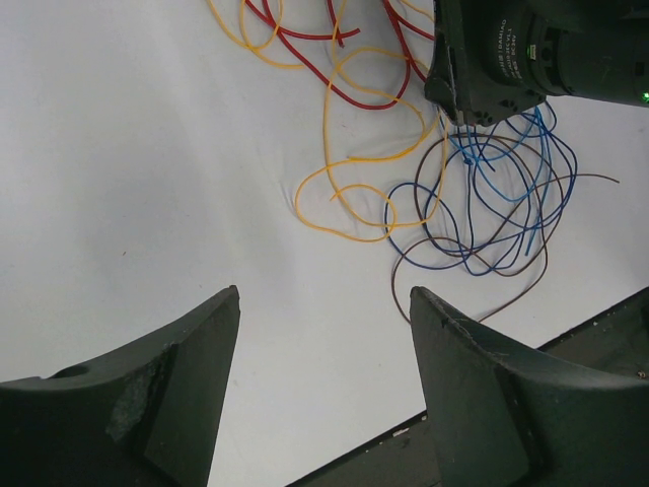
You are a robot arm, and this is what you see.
Please report the distance between the lens and the surface at 146,177. Roughly is fine. 27 centimetres
How far does the surface at 151,207 lie from the point of view of this shot? Roughly is fine. 28 centimetres
The surface at 552,18 is how far from the camera? Roughly is fine. 15 centimetres
In this image, is the surface at 101,189 over 34 centimetres away from the camera? no
how far away is the surface at 140,291 from the camera in this shot
Roughly is fine. 27 centimetres
Tell which is farther away: the surface at 145,60 or the surface at 535,275. the surface at 535,275
